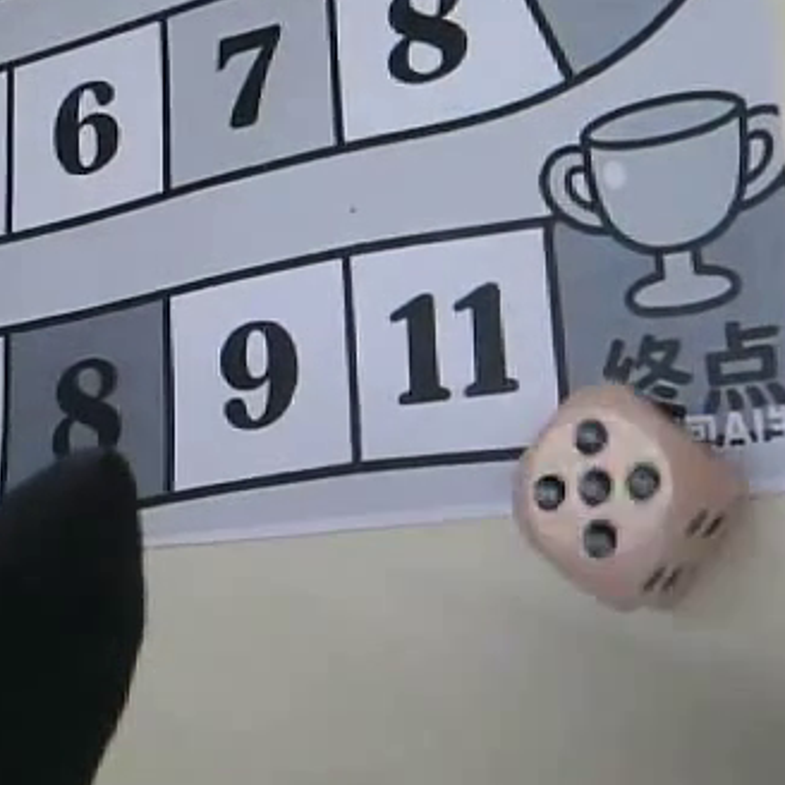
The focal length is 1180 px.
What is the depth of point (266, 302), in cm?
26.0
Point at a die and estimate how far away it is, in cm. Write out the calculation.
Position in the image: (621, 499)
Opposite edges: (540, 437), (704, 564)
Size in pixels = √((704 - 540)² + (564 - 437)²) = 207 px
True size ≈ 3.5 cm
Depth = focal length × true size / size in pixels = 1180 × 3.5 / 207 = 20.0 cm
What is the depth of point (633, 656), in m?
0.216
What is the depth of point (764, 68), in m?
0.227
